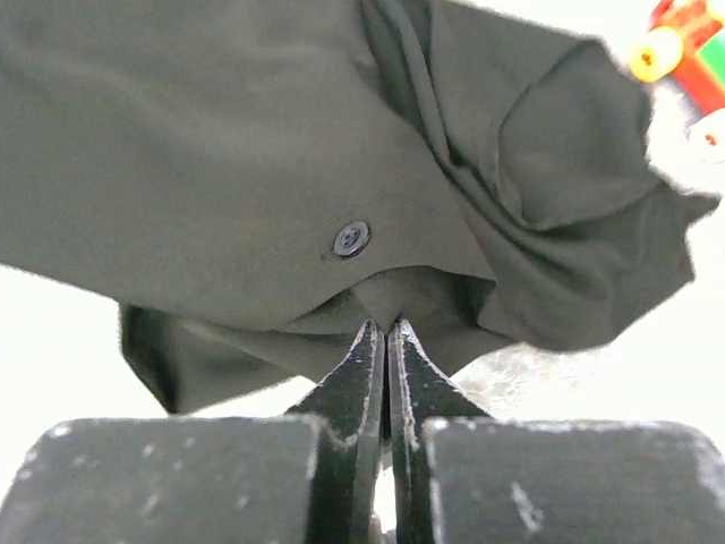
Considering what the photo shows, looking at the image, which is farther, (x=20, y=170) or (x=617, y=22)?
(x=617, y=22)

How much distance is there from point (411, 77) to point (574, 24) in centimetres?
14.0

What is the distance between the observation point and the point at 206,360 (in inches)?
9.94

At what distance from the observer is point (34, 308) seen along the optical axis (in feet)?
0.919

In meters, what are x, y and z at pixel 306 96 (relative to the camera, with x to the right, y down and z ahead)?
(-0.028, -0.090, 0.253)

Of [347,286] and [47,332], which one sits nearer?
[347,286]

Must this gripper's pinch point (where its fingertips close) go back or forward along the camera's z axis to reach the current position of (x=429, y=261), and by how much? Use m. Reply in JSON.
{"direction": "forward", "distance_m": 0.080}

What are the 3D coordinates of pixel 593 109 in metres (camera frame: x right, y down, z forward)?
(0.119, -0.084, 0.244)

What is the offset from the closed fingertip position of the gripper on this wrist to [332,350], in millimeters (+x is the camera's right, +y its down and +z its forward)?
(-21, 19, 79)

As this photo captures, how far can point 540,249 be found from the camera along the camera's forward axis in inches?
9.62

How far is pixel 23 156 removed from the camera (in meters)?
0.253

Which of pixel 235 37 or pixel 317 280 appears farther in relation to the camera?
pixel 235 37

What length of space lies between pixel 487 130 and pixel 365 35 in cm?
8.9

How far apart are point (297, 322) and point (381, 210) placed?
66 millimetres

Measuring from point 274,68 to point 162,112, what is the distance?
2.40 inches

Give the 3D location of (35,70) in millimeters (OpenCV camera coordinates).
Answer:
(-166, -103, 260)

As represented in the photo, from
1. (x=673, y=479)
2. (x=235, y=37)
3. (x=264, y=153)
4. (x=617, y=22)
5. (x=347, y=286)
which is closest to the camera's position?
(x=673, y=479)

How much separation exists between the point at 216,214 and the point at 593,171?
19.0cm

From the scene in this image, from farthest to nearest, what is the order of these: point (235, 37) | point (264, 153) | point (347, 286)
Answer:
point (235, 37), point (264, 153), point (347, 286)

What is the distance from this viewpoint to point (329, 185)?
0.239 meters

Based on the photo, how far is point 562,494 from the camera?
0.099ft

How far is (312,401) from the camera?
0.284ft

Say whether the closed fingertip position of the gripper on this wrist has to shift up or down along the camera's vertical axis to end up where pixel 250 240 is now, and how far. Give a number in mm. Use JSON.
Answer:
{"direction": "up", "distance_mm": 32}

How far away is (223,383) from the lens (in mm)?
253

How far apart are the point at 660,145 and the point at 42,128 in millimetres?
351

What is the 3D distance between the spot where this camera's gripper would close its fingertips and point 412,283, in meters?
0.081

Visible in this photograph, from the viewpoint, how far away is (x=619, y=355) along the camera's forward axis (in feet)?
0.881
